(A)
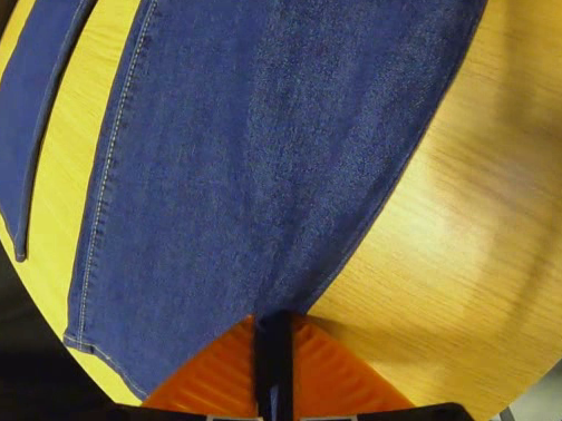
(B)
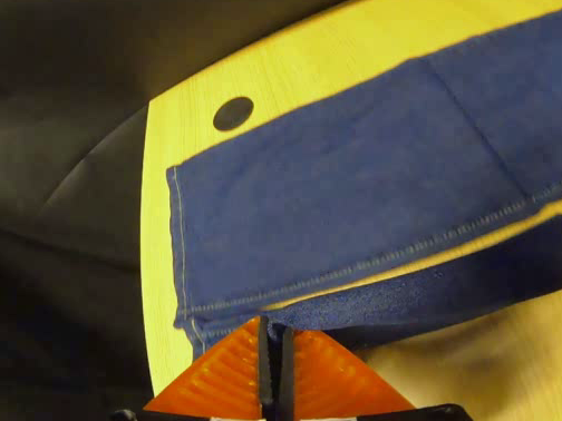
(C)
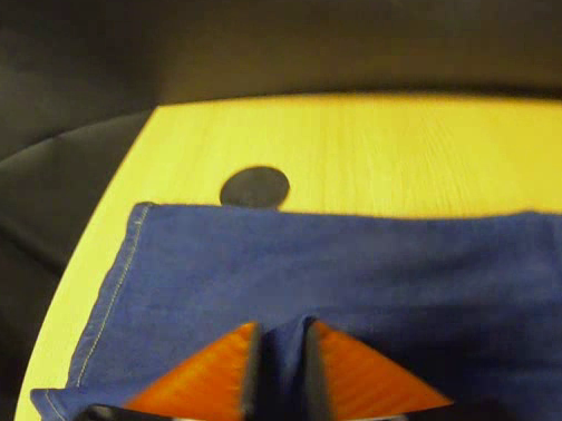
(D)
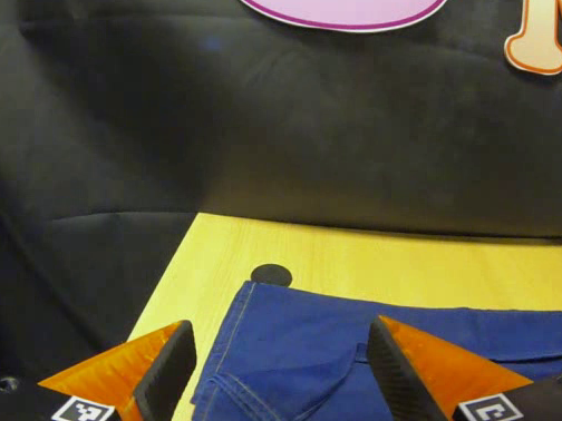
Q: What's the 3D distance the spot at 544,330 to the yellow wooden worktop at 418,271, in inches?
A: 8.4 inches
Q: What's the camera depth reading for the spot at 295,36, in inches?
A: 14.3 inches
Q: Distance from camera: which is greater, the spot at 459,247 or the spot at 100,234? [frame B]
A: the spot at 100,234
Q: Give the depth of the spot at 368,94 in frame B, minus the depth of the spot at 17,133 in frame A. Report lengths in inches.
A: -1.6 inches
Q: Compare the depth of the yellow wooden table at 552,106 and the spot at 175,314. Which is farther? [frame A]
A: the spot at 175,314
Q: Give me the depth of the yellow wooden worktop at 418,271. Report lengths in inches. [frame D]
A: 18.8 inches
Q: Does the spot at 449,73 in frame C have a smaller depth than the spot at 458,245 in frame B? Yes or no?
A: no
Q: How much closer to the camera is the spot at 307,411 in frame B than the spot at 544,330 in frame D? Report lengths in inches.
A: 10.6 inches
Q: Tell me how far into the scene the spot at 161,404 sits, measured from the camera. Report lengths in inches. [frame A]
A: 3.1 inches
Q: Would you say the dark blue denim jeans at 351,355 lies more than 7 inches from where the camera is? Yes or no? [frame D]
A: yes
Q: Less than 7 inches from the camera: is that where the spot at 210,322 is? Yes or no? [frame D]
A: no
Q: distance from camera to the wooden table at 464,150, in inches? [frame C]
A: 11.4 inches
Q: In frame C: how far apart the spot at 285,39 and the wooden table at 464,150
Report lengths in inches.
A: 8.3 inches
